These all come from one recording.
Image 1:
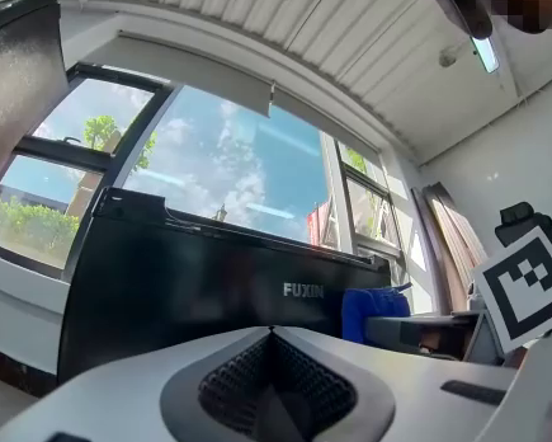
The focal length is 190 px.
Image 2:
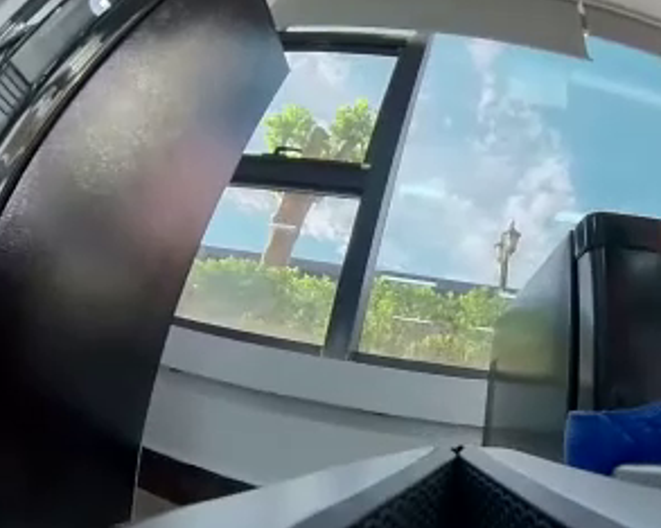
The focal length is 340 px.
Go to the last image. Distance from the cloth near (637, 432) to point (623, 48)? about 89.9 inches
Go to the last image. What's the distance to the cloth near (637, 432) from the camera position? about 4.5 inches
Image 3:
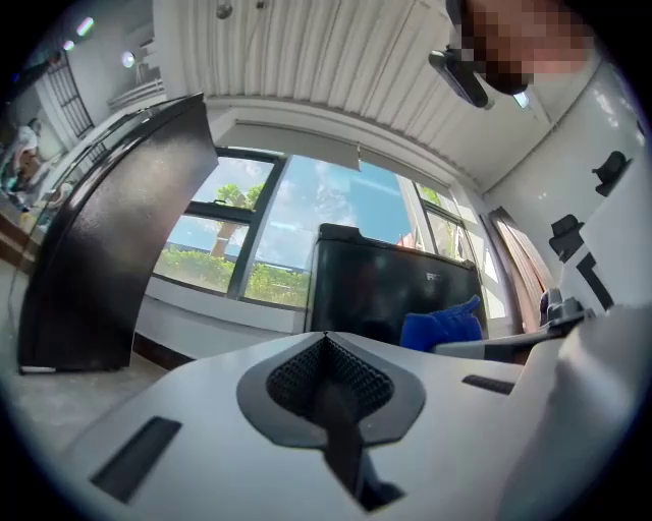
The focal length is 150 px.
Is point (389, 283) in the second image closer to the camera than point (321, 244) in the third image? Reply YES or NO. NO
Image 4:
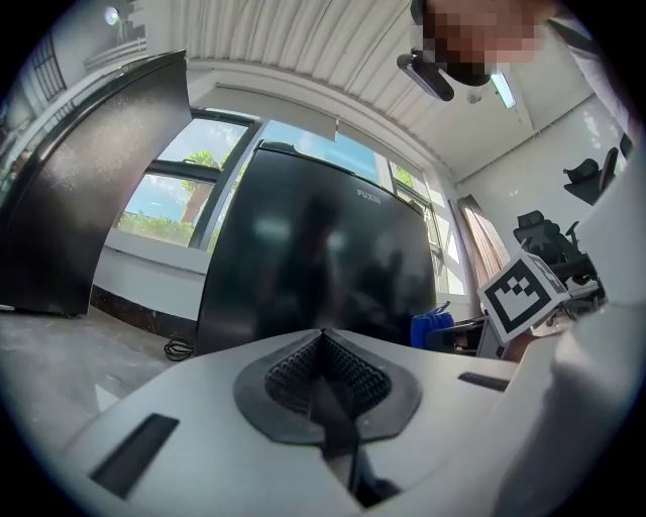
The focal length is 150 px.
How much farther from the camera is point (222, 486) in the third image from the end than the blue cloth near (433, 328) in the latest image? 19.6 inches
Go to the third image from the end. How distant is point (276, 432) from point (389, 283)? about 23.4 inches
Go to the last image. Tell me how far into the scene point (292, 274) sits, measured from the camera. about 7.0 inches
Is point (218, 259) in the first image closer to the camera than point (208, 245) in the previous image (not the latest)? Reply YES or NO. YES
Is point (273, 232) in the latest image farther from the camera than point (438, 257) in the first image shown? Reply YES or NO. NO
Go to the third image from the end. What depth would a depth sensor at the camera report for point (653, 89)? about 47.0 inches
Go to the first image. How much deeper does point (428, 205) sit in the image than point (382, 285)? about 67.8 inches
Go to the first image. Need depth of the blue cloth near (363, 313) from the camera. about 7.2 inches
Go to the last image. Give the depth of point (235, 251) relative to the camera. about 6.3 inches
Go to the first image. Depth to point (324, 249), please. about 9.1 inches
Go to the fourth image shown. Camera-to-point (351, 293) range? about 7.9 inches
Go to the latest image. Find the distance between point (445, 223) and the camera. about 73.2 inches
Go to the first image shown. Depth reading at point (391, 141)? about 101.6 inches
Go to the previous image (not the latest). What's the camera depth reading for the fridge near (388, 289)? about 8.3 inches
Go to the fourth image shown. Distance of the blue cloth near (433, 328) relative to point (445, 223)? about 95.4 inches
